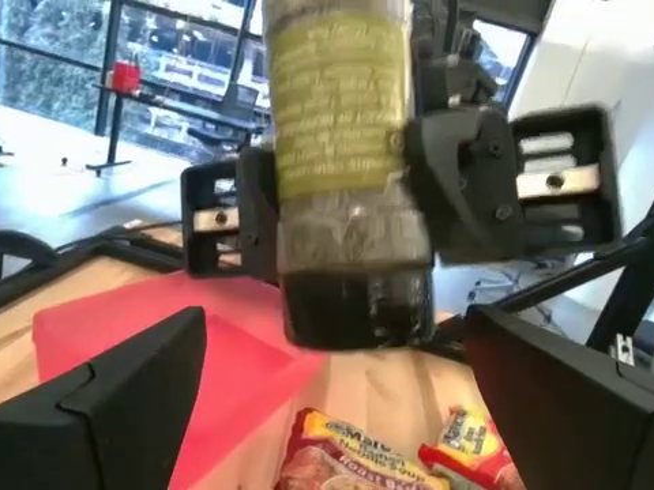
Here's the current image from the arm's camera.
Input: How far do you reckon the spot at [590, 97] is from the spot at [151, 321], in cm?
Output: 446.1
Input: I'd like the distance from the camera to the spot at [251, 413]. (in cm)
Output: 35.5
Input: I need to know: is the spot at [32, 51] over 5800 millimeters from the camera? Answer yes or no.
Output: no
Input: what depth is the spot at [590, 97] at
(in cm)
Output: 393.0
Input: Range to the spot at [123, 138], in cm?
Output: 452.4
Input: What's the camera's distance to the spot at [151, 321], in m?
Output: 0.475
